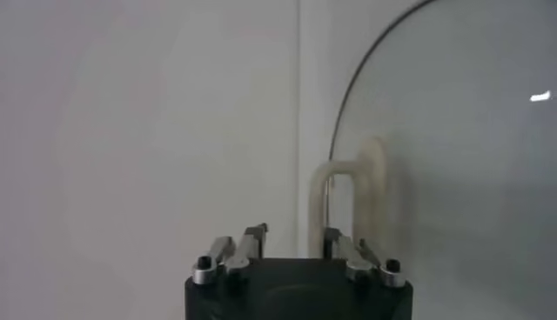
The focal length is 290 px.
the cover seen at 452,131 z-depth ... 16.7 cm
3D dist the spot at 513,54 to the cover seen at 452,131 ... 4.8 cm
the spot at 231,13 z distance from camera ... 47.1 cm
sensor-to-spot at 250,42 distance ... 47.6 cm
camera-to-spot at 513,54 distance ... 13.2 cm
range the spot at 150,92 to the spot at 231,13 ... 18.7 cm
